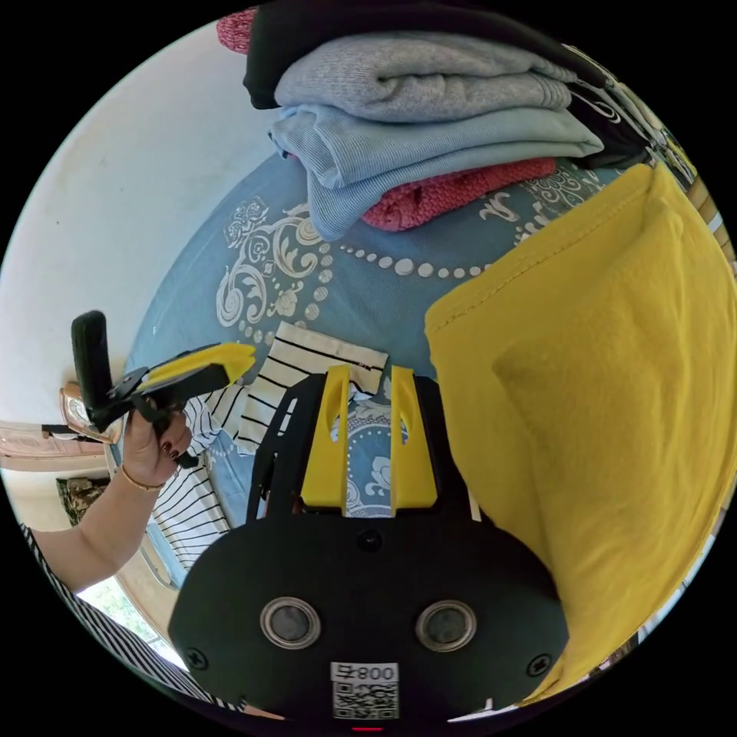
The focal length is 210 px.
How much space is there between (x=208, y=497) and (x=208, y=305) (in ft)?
1.078

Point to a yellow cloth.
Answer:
(606, 385)

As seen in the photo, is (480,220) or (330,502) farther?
(480,220)

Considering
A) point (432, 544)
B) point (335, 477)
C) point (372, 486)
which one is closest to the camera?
point (432, 544)

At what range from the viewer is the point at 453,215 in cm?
17.4

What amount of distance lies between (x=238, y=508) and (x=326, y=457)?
1.023 ft

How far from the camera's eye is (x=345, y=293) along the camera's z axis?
0.209 m

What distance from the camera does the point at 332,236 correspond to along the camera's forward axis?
15.0cm

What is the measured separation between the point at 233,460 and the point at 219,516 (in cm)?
13.4

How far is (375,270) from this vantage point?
0.656 ft

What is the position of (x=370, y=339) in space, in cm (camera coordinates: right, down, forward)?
(0.4, -3.4, 19.8)

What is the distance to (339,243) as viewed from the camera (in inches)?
8.45

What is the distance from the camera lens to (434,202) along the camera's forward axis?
0.152 m

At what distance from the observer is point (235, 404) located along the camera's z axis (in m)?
0.237

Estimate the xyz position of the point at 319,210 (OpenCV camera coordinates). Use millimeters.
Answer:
(-36, -128, 134)

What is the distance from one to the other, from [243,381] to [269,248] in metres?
0.187

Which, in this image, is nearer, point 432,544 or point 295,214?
point 432,544

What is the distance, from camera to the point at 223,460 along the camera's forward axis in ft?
0.878
